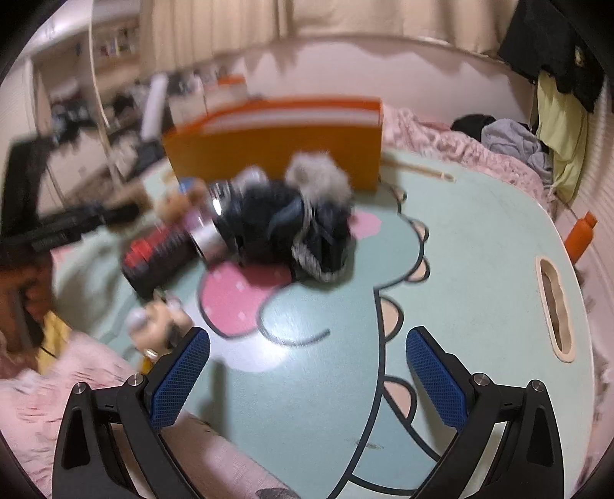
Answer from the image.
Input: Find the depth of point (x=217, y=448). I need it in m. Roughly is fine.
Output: Approx. 0.08 m
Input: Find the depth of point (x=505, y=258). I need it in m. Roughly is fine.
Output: Approx. 0.14 m
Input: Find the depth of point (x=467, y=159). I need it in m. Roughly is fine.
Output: Approx. 0.65 m
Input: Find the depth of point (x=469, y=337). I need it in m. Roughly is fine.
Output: Approx. 0.11 m
